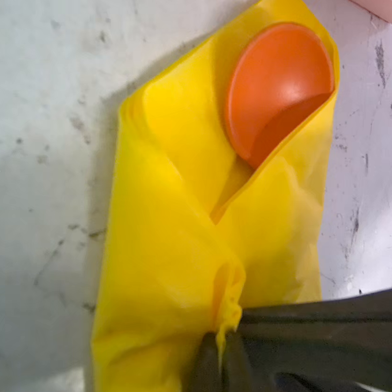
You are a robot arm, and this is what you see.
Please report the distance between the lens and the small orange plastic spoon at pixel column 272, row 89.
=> 10.8 cm.
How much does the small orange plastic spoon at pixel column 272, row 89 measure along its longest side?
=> 4.7 cm.
